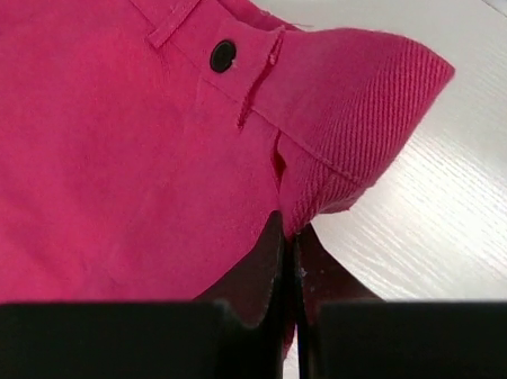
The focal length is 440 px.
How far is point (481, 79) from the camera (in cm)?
28.5
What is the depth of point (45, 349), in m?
0.032
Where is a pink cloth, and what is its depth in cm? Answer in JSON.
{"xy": [112, 170], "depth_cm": 30.9}
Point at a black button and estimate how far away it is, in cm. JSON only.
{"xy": [224, 52], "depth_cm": 27.6}
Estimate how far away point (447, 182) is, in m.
0.290
